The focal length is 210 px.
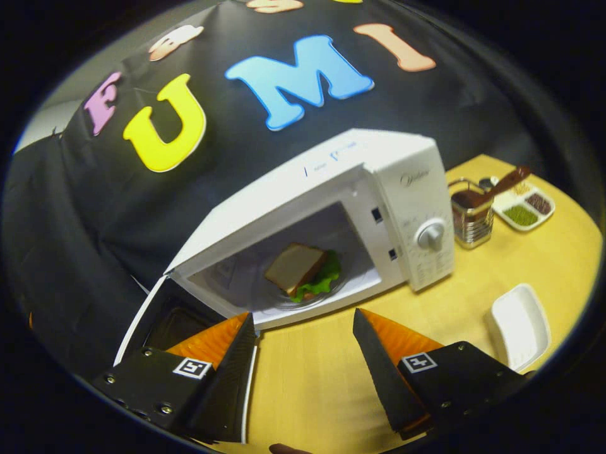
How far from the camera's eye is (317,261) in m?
0.368

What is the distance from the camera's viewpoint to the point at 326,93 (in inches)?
17.06

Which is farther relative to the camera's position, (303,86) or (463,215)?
(303,86)

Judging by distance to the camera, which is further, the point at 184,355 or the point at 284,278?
the point at 284,278

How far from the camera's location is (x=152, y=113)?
399mm

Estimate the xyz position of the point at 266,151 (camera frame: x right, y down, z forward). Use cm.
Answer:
(-9.7, -23.3, 50.4)

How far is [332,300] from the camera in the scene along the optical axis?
12.89 inches

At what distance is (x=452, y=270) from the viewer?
0.821 ft

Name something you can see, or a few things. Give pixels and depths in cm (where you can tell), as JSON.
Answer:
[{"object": "white dish", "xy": [519, 324]}, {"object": "divided condiment dish", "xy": [525, 208]}, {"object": "sandwich", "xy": [297, 268], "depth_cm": 37.5}, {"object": "white microwave", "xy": [336, 183], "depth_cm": 20.1}, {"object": "metal holder", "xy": [471, 217], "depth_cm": 25.2}]

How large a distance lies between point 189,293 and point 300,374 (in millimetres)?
248

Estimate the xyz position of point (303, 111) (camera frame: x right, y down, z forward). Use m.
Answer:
(0.003, -0.350, 0.459)

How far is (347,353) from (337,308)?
0.328ft

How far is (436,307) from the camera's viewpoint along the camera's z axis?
242mm

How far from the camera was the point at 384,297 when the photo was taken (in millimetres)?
320

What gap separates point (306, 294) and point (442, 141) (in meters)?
0.630

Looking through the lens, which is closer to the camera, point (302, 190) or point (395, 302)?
point (302, 190)

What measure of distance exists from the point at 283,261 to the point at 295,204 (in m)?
0.234

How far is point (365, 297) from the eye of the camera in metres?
0.324
